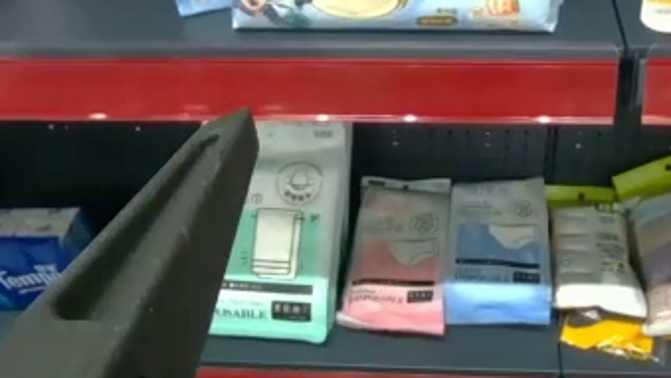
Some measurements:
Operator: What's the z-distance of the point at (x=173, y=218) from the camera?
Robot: 0.101 metres
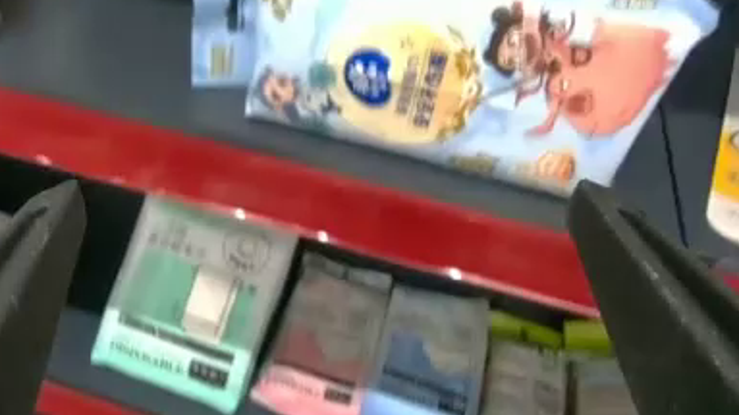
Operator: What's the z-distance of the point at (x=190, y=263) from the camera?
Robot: 0.658 metres
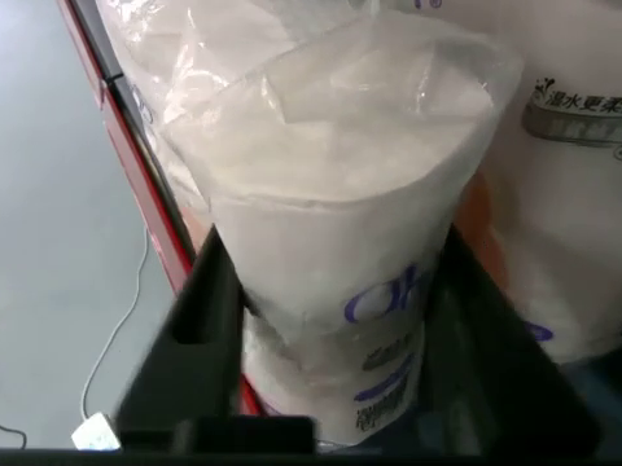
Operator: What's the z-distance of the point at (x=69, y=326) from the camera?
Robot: 1.287 metres
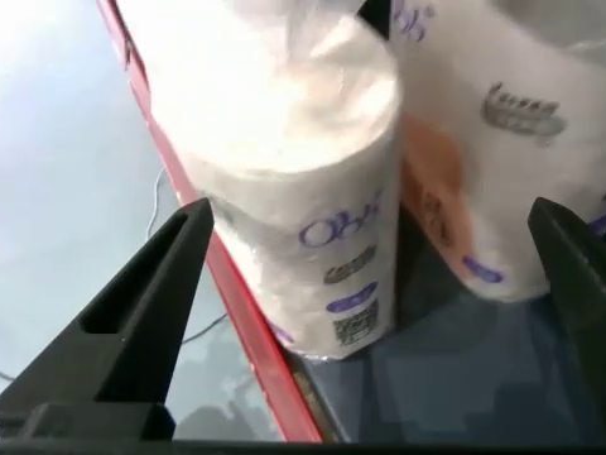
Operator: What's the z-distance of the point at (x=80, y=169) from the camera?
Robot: 1.590 metres
